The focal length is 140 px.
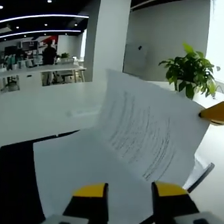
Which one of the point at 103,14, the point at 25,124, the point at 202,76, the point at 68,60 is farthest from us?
the point at 68,60

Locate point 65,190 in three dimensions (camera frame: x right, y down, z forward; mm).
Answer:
(-88, 138, 210)

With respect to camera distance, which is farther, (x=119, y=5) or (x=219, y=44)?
(x=119, y=5)

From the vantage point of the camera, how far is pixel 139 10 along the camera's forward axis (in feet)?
10.63

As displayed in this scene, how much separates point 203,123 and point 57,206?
0.25 m

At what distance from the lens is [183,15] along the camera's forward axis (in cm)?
215.2

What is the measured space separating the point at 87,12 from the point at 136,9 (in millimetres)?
1939

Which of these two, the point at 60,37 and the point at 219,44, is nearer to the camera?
the point at 219,44

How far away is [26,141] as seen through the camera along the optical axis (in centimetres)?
33.5

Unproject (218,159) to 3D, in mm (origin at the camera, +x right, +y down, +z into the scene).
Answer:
(295, 131, 288)

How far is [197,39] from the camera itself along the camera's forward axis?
2.02 m

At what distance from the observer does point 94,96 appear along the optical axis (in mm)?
742

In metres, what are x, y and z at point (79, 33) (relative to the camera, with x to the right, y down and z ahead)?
(-1.700, -3.836, 5.897)

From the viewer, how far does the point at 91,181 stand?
234 millimetres

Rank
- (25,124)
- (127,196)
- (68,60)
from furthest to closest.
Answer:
1. (68,60)
2. (25,124)
3. (127,196)

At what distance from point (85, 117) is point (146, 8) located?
3.95 m

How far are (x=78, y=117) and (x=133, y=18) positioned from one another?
4.18m

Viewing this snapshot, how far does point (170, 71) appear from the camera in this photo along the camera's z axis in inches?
33.83

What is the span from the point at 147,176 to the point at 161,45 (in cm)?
321.6

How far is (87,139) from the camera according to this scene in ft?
1.17

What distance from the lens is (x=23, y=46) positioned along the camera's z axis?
12.239 feet

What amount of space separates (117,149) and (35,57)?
194.79 inches

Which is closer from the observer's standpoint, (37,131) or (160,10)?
(37,131)
